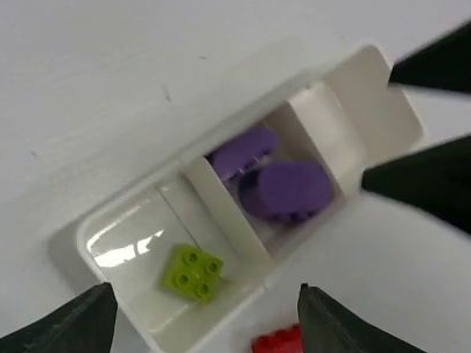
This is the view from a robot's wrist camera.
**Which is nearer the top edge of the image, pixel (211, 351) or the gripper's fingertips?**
the gripper's fingertips

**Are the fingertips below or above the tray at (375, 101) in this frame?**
below

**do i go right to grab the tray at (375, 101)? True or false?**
true

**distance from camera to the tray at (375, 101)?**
377mm

